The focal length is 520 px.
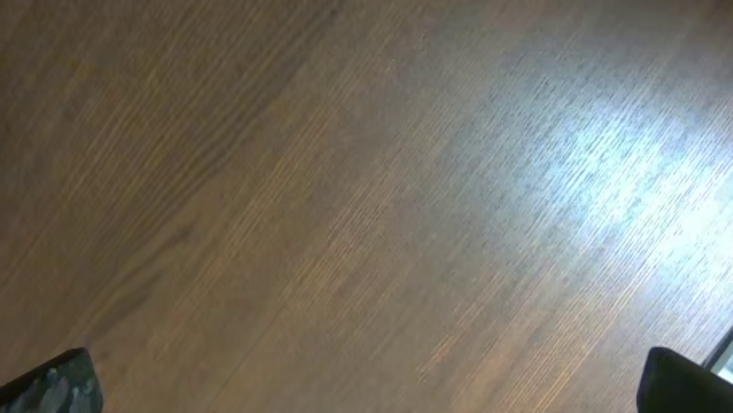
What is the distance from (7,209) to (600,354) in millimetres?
402

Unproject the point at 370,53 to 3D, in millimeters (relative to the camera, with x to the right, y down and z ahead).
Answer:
(3, -90, 305)

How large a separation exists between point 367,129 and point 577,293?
0.193 meters

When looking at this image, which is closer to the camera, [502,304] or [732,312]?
[502,304]

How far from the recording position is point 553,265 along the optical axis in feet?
1.186

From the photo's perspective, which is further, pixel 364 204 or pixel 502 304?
pixel 502 304

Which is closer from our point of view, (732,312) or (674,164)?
(674,164)

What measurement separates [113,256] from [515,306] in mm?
263

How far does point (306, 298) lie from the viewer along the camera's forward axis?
0.338 metres

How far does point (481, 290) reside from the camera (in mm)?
358

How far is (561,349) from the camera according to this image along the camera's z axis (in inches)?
14.99

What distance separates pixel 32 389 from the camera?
0.257ft

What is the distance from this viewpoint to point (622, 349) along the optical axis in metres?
0.390

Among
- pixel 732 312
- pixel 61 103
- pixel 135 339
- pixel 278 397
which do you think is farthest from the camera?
pixel 732 312

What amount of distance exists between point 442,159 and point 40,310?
0.259 m

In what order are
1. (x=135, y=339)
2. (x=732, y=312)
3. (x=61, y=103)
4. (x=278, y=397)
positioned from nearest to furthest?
(x=61, y=103)
(x=135, y=339)
(x=278, y=397)
(x=732, y=312)

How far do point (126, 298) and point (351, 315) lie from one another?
139 millimetres

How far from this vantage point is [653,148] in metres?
0.351

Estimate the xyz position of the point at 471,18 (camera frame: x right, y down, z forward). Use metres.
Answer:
(0.064, -0.114, 0.309)

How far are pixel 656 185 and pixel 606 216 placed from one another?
42 mm

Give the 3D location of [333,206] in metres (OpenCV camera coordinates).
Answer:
(-0.020, 0.000, 0.325)

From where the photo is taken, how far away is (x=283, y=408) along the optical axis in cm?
35.6

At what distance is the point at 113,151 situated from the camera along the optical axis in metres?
0.297
